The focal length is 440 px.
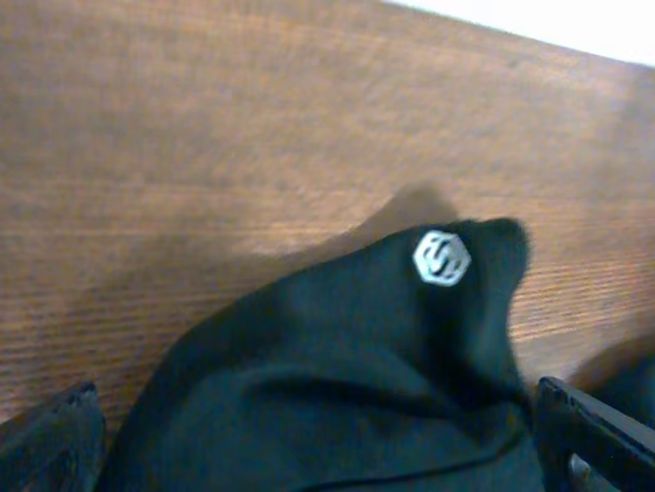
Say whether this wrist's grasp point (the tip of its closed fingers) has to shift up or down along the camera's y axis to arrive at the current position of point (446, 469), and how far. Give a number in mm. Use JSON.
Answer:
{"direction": "down", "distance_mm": 35}

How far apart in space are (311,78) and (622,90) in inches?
8.15

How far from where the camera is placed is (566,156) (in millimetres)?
224

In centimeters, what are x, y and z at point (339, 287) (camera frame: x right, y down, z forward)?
(0.4, 1.3, 14.2)

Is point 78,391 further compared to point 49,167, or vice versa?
point 49,167

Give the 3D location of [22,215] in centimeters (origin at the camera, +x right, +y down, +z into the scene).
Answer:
(-7.9, -0.8, 11.3)

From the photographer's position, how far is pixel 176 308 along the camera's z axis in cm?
12.7

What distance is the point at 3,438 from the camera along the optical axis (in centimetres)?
6.8

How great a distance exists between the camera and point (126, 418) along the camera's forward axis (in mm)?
115

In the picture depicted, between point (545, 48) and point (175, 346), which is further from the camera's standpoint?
point (545, 48)

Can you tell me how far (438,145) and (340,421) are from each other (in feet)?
0.38

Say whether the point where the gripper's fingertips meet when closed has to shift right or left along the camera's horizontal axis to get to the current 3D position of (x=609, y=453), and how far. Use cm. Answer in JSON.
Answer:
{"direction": "right", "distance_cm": 4.8}

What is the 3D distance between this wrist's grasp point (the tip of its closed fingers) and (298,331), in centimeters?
3.9

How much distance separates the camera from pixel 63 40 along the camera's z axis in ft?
0.41

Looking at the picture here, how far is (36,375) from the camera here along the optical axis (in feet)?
0.36

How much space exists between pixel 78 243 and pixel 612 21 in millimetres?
271

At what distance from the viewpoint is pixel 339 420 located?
132mm

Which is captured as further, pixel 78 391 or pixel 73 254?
pixel 73 254

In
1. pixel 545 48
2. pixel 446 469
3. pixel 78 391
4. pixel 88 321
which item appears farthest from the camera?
pixel 545 48

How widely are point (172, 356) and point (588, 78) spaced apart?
257 mm

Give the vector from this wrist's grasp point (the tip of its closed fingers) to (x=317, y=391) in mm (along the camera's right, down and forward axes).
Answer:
(-1, 9, 36)

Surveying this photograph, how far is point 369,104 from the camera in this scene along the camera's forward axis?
0.17 metres

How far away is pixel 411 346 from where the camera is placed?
149 millimetres

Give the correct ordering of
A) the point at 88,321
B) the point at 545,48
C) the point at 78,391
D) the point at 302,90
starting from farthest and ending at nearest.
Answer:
the point at 545,48
the point at 302,90
the point at 88,321
the point at 78,391

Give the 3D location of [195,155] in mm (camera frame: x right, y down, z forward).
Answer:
(-41, -28, 137)

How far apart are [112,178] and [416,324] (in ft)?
0.35

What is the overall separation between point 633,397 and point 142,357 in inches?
7.98
